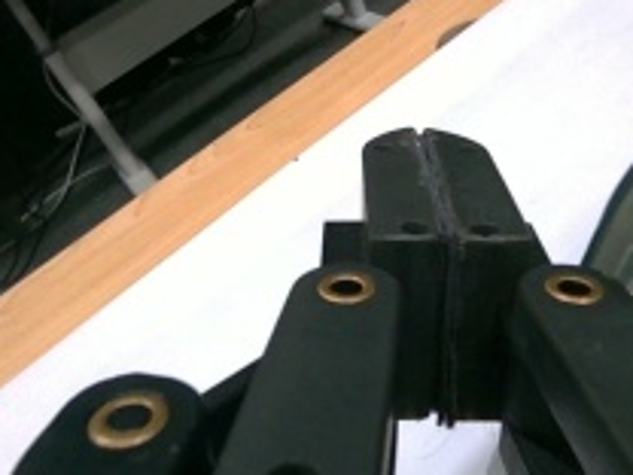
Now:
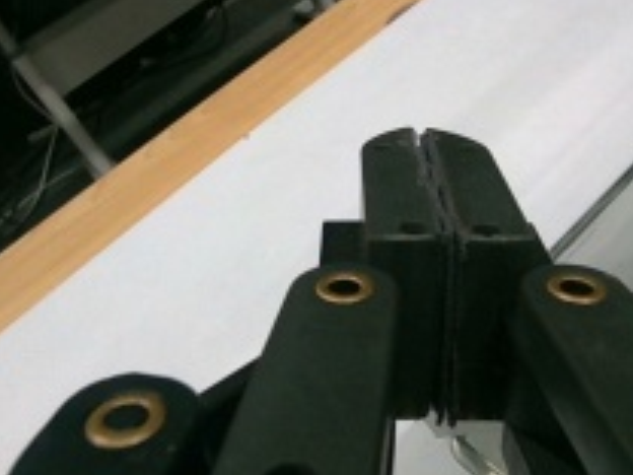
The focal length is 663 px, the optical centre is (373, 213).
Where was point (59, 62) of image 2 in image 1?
[90, 60]
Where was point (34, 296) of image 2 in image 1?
[77, 315]
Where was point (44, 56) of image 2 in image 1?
[76, 54]
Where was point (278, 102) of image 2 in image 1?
[326, 121]
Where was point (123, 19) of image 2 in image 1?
[154, 19]
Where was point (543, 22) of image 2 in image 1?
[606, 51]
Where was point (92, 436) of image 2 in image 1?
on the gripper
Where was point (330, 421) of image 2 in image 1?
on the gripper
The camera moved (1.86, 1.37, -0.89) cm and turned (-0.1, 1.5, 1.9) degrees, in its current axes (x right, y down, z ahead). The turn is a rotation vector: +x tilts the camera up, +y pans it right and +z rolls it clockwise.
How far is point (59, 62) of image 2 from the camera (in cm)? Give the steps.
In image 1: (90, 60)
Lens distortion: small
Corrected for the turn = (90, 60) rotated by (0.1, -1.5, -1.9) degrees = (64, 67)
Shift in x = 64 − 59 = 5 px, too small to triangulate
Estimated depth ≈ 154.4 cm
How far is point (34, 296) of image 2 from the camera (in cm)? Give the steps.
In image 1: (77, 315)
Lens distortion: small
Corrected for the turn = (77, 315) rotated by (0.1, -1.5, -1.9) degrees = (60, 325)
Shift in y = 325 − 296 = 29 px
Pixels from centre = 325 − 213 = 112 px
Depth = (focal length × move down − pixels from centre × move ahead) ÷ shift = (663 × 1.37 − 112 × (-0.89)) ÷ 29 = (908.31 − (-99.68)) ÷ 29 = 1007.99 ÷ 29 = 34.8 cm
